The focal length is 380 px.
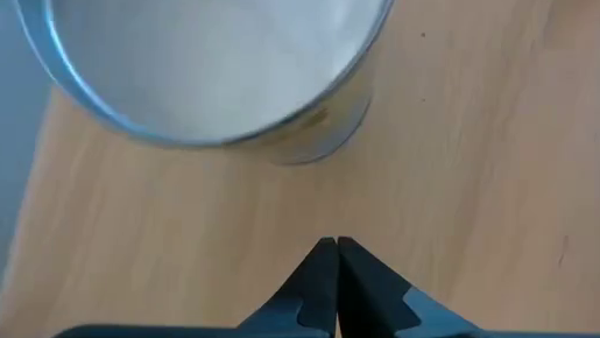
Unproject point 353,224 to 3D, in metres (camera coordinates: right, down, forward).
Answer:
(0.043, 0.045, 0.304)

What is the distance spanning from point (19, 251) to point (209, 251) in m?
0.094

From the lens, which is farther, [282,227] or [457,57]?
[457,57]

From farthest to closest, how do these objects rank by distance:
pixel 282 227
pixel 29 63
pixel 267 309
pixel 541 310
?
pixel 29 63, pixel 541 310, pixel 282 227, pixel 267 309

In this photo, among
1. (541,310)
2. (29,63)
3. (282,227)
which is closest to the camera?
(282,227)

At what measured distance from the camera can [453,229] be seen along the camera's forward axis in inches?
11.53

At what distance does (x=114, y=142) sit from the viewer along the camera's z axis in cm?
17.0

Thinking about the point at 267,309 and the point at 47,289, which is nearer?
the point at 267,309

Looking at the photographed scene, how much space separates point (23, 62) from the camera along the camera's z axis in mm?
1307

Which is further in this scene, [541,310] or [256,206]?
[541,310]

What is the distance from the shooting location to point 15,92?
131.0 centimetres

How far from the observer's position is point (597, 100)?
0.923ft

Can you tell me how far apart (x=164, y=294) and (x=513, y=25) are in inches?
11.99

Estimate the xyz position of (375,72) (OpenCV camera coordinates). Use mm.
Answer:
(60, -76, 304)

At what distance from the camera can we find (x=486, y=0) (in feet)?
0.964

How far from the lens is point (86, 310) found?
16.9cm

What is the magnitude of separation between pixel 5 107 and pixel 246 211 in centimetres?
154.9

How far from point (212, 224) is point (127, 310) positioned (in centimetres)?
5.7

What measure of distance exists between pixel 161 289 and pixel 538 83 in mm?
297

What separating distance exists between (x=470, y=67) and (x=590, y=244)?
0.531 feet

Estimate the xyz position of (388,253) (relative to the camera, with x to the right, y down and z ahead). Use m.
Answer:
(0.071, 0.068, 0.299)

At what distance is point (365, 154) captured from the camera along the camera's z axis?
303 mm

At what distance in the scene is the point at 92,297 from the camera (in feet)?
0.555
